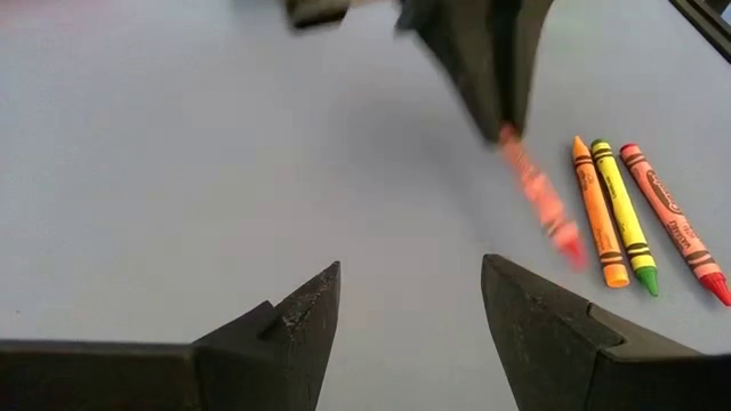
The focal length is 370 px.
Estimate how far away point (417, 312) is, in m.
0.163
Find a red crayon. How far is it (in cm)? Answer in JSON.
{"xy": [560, 226], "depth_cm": 16.5}
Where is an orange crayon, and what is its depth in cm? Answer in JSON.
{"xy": [597, 211], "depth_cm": 17.8}
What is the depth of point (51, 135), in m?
0.254
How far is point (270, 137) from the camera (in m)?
0.238
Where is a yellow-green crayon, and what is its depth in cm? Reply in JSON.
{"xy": [628, 223], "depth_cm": 17.3}
